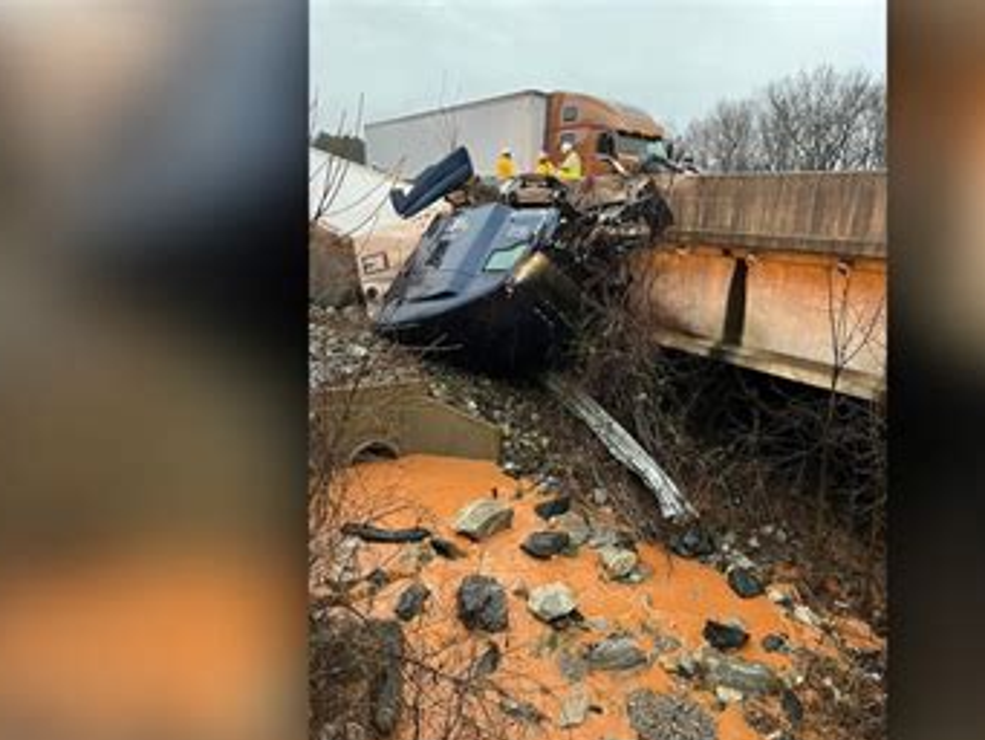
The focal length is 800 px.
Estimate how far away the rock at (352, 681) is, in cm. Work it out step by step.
Opposite edges: (375, 618), (375, 738)
True span: about 29.8 cm
Span in the image = 738 - 618 = 120 px
Depth = focal length * true span / span in the image = 800 * 29.8 / 120 = 198.7 cm
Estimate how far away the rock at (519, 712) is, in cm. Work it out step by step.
Opposite edges: (499, 704), (545, 716)
True span: about 13.7 cm
Span in the image = sqrt((545 - 499)^2 + (716 - 704)^2) = 48 px
Depth = focal length * true span / span in the image = 800 * 13.7 / 48 = 228.3 cm
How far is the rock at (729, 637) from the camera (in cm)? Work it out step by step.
Opposite edges: (701, 632), (750, 640)
True span: about 17.3 cm
Span in the image = sqrt((750 - 701)^2 + (640 - 632)^2) = 50 px
Depth = focal length * true span / span in the image = 800 * 17.3 / 50 = 276.8 cm
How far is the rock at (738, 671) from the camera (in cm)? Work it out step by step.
Opposite edges: (704, 666), (782, 684)
True span: about 27.0 cm
Span in the image = sqrt((782 - 704)^2 + (684 - 666)^2) = 80 px
Depth = focal length * true span / span in the image = 800 * 27.0 / 80 = 270.0 cm
